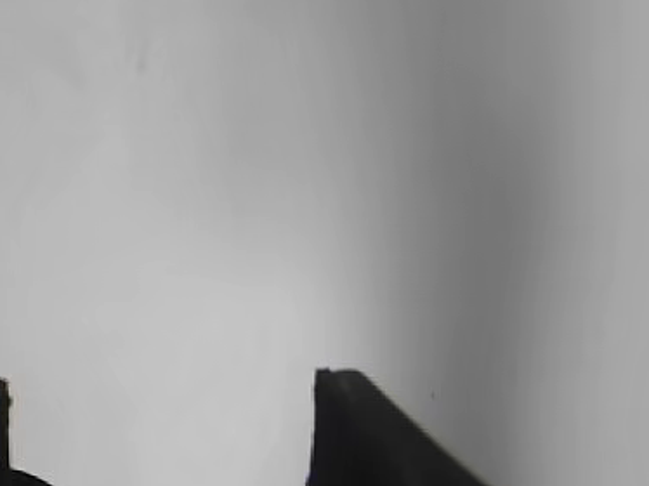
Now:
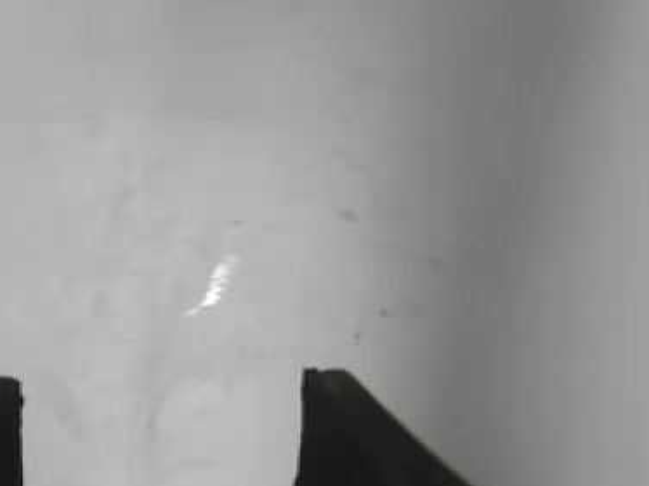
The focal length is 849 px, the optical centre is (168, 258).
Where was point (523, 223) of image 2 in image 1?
out of view
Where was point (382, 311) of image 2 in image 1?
out of view
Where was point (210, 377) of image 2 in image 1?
[195, 12]
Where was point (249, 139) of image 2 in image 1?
out of view
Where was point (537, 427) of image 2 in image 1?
[478, 20]
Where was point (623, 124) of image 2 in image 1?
out of view
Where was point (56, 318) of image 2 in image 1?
out of view
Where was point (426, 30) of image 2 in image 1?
out of view
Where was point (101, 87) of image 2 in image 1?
out of view
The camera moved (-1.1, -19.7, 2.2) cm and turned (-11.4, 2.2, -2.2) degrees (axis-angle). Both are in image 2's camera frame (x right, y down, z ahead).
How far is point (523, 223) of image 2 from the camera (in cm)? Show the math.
Same point in image 1: out of view, so can't triangulate
Estimated depth ~ 25.2 cm
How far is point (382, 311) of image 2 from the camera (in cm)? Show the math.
Same point in image 1: out of view, so can't triangulate
Estimated depth ~ 26.6 cm
